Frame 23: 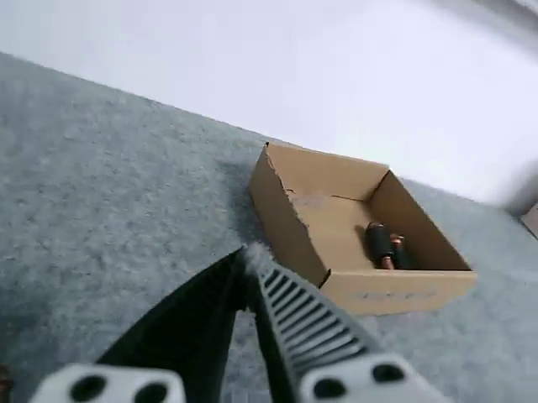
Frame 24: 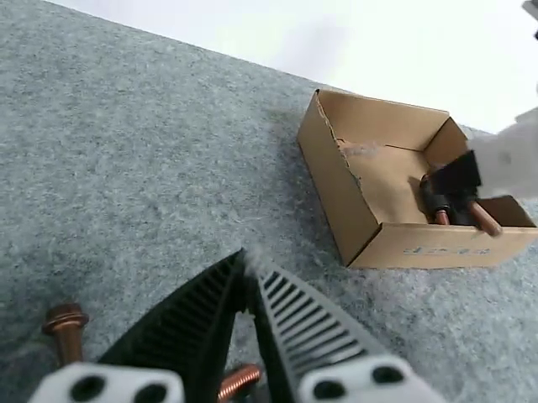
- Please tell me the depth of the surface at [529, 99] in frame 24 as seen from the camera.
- 50cm
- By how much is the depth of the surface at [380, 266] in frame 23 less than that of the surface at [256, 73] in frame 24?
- 9cm
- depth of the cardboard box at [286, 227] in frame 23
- 30cm
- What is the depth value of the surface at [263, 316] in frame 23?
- 10cm
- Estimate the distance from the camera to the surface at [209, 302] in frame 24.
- 10cm
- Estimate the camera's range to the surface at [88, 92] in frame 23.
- 41cm
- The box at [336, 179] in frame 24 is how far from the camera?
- 29cm
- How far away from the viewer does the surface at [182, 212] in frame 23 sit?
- 32cm
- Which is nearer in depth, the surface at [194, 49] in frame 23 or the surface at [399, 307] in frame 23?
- The surface at [399, 307] in frame 23
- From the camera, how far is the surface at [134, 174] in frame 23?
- 33cm
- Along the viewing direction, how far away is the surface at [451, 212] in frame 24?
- 34cm
